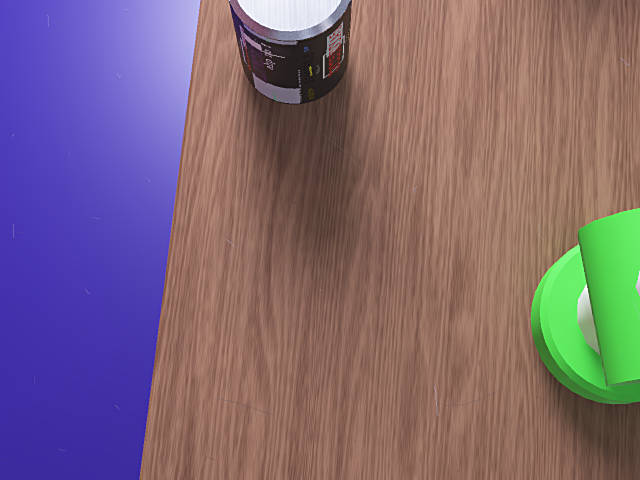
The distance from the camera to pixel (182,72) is one thousand three hundred thirty-eight millimetres.
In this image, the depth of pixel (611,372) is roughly five hundred nine millimetres.
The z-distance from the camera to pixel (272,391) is six hundred fifteen millimetres.
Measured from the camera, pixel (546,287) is five hundred ninety-seven millimetres away.
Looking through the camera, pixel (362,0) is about six hundred seventy-six millimetres away.
